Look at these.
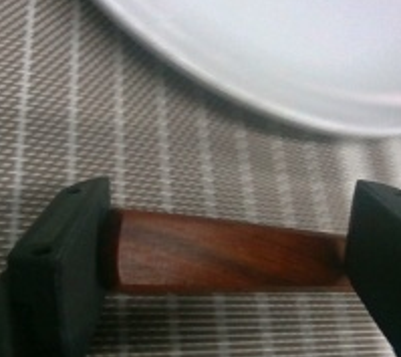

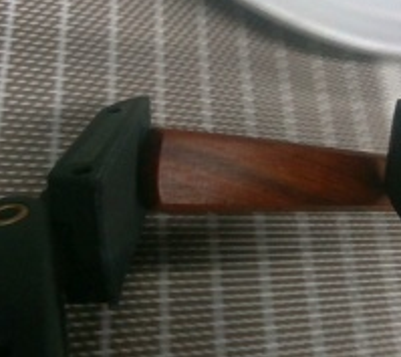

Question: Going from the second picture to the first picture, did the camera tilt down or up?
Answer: up

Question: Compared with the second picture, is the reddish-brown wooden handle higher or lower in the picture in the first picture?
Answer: lower

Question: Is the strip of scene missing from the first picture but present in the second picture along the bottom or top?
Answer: bottom

